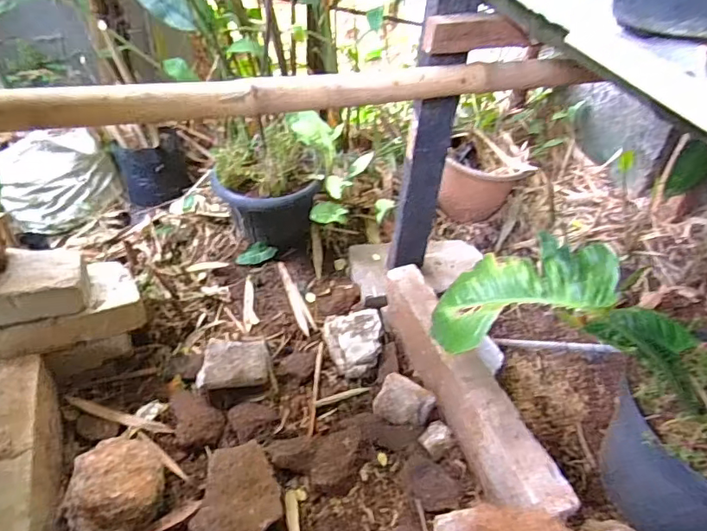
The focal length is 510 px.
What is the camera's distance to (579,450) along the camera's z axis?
1.080 m

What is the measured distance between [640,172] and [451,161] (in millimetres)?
633

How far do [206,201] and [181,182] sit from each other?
0.097 metres

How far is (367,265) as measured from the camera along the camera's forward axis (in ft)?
4.358

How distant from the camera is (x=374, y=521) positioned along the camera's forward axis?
0.905 meters

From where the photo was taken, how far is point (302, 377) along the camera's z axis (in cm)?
110.2

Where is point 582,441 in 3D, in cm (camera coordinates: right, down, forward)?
(49.0, 37.7, 109.7)

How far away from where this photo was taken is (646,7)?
0.549m

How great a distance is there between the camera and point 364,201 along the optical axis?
1553 millimetres

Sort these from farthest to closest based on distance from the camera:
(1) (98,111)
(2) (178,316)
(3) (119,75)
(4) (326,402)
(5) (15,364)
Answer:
1. (3) (119,75)
2. (2) (178,316)
3. (4) (326,402)
4. (5) (15,364)
5. (1) (98,111)

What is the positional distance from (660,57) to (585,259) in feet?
1.211

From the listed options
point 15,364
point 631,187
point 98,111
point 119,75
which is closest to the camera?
point 98,111

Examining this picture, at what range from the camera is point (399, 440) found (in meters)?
0.997

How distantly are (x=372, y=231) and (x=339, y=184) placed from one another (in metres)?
0.283

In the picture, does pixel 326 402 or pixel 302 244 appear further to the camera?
pixel 302 244

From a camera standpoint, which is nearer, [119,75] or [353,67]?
[119,75]

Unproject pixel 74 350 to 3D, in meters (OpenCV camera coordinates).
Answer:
(-0.545, 0.167, 1.002)

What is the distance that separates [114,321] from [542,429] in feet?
2.997

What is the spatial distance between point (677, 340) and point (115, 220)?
53.23 inches

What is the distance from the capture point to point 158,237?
53.63 inches

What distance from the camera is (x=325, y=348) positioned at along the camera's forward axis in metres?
1.153

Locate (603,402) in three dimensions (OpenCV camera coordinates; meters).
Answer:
(0.564, 0.309, 1.154)

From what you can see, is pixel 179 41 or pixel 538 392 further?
pixel 179 41
